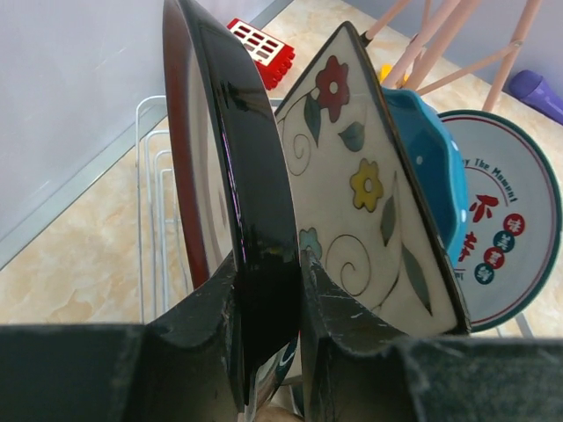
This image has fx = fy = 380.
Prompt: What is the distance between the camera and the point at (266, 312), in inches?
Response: 4.4 in

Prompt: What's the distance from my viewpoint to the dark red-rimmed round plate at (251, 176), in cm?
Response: 11.0 cm

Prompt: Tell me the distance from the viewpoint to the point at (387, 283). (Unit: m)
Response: 0.221 m

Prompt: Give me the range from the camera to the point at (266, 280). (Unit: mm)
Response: 112 mm

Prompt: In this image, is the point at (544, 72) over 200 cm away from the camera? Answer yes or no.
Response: no

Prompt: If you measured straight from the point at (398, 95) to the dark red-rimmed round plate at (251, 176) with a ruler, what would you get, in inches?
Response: 8.2 in

